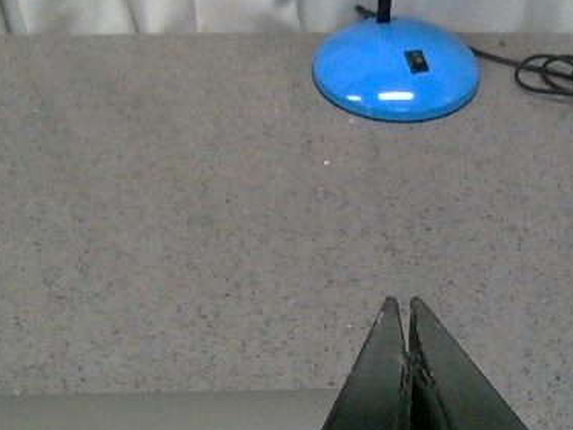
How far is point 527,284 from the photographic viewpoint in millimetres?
349

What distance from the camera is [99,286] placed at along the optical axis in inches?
14.22

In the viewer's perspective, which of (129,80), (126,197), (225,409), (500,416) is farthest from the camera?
(129,80)

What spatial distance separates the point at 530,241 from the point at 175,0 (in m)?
0.38

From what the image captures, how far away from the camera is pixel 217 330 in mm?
336

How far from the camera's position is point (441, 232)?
380mm

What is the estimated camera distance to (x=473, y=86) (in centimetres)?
47.6

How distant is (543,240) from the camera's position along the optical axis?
37.3 cm

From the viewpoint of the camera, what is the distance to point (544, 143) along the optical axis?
438 millimetres

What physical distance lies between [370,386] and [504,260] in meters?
0.31

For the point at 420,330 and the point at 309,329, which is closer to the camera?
the point at 420,330

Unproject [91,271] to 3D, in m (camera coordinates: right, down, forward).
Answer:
(-0.113, 0.032, 0.370)

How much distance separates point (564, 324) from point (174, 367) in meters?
0.21

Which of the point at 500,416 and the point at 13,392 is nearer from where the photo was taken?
the point at 500,416

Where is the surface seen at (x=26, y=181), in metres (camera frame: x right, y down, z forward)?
(-0.176, -0.023, 0.431)

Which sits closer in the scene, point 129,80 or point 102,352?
point 102,352

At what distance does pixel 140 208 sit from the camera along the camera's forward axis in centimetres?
40.6

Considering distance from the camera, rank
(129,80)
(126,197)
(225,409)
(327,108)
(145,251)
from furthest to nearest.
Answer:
1. (129,80)
2. (327,108)
3. (126,197)
4. (145,251)
5. (225,409)

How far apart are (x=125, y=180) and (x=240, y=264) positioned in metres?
0.11

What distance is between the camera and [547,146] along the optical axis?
435 mm

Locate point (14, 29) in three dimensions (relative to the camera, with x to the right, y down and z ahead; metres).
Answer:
(-0.254, -0.174, 0.582)

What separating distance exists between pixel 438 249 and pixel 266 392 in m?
0.14

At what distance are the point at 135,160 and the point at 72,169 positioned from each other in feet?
0.14
